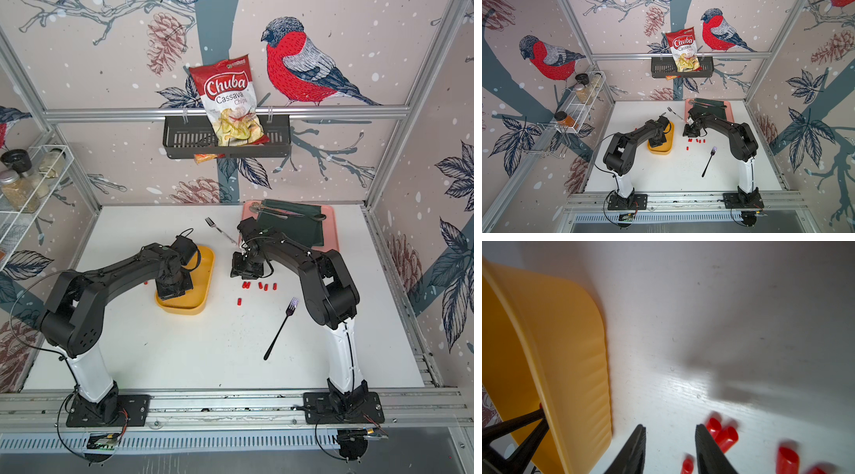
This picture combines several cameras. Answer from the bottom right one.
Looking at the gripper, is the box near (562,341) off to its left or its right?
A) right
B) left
B)
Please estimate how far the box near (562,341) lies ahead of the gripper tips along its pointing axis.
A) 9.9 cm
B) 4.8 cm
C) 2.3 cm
C)
